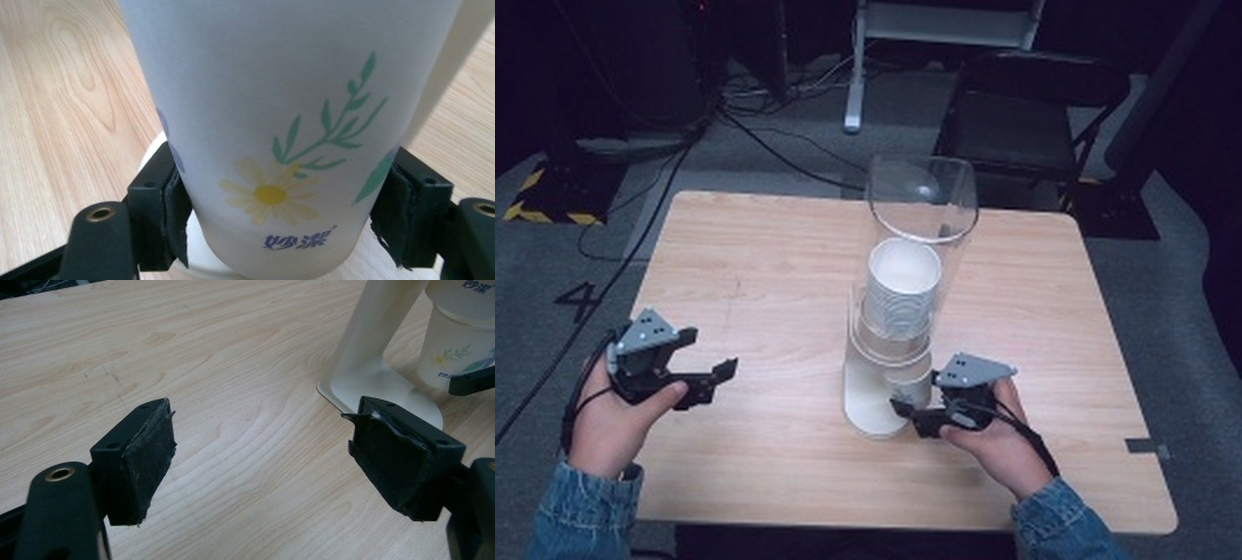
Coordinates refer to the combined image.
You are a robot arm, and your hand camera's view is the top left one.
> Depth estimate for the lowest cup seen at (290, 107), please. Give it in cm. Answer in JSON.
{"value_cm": 4.3}
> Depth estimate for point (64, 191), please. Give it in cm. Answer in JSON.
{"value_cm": 16.1}
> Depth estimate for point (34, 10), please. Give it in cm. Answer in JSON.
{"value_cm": 29.0}
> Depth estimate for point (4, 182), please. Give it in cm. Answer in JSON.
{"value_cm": 16.6}
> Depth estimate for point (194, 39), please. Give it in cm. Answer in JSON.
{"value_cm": 3.8}
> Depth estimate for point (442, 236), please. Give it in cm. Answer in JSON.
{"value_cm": 6.7}
